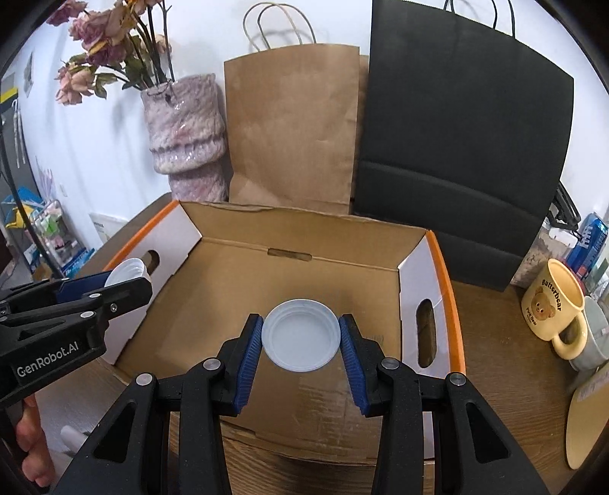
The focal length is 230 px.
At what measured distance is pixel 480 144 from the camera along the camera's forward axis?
0.537 ft

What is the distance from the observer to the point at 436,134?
18.0cm

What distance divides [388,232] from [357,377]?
7.90 inches

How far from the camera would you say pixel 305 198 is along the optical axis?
0.310m

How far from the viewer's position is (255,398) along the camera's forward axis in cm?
17.0

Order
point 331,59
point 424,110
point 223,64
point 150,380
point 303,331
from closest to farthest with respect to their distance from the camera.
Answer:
1. point 150,380
2. point 303,331
3. point 424,110
4. point 331,59
5. point 223,64

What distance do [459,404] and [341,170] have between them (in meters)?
0.278

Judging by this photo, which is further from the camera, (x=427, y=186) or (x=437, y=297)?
(x=427, y=186)

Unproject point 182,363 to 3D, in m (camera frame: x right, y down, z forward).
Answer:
(-0.114, 0.102, 0.187)

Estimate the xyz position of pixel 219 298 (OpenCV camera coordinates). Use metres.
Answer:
(-0.092, 0.045, 0.249)

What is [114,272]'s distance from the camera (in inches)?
5.44

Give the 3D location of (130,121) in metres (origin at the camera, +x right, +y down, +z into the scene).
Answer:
(-0.427, -0.341, 0.392)

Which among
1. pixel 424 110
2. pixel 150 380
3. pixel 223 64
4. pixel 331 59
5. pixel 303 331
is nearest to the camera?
pixel 150 380

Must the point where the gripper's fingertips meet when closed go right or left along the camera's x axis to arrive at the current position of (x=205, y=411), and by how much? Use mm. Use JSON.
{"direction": "left", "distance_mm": 26}

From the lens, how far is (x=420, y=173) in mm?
212

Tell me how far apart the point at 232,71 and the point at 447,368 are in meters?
0.427

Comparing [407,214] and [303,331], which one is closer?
[303,331]

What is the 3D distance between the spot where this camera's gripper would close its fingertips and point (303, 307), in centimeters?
1.6

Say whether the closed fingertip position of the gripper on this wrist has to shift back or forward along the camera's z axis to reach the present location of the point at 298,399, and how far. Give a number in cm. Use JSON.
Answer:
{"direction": "forward", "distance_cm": 4.1}

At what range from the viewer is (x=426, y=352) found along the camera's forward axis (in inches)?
6.33

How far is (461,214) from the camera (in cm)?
21.8

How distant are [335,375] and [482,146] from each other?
0.267 metres

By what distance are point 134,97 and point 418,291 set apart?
66.9 cm

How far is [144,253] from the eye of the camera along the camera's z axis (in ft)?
0.754

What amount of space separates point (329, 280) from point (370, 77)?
0.744 ft

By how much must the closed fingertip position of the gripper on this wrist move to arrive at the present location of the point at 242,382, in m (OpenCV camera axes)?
(-0.021, 0.004, -0.062)
